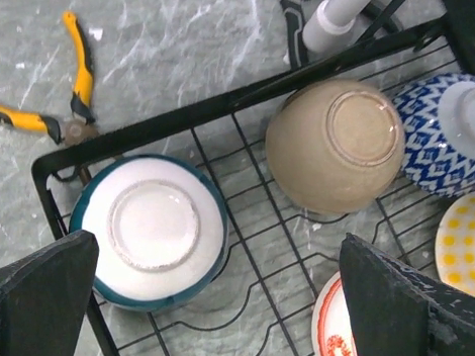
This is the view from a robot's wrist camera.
Question: How far apart are the tan bowl @ column 335, row 135 and the blue-white bowl @ column 457, row 140 in real space, point to point, in millimeters? Number only.
Answer: 116

Question: How much is the width of the tan bowl @ column 335, row 135, in millimeters? Number only.
Answer: 106

